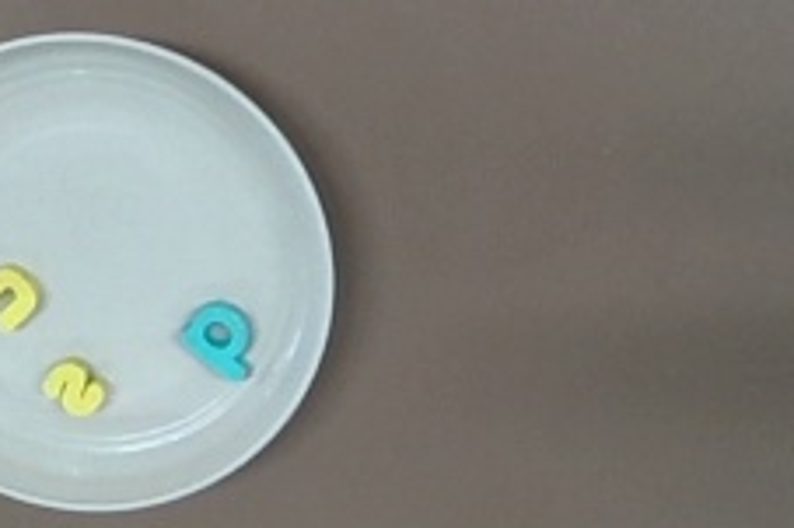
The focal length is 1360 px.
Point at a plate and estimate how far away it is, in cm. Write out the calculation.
Position in the image: (89, 246)
Endpoints: (87, 36), (87, 508)
Span in the image = 508 - 36 = 472 px
Physical span ≈ 19.9 cm
Depth = focal length * physical span / span in the image = 1360 * 19.9 / 472 = 57.3 cm
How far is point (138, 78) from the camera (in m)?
0.531
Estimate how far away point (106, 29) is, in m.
0.541
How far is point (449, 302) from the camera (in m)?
0.559
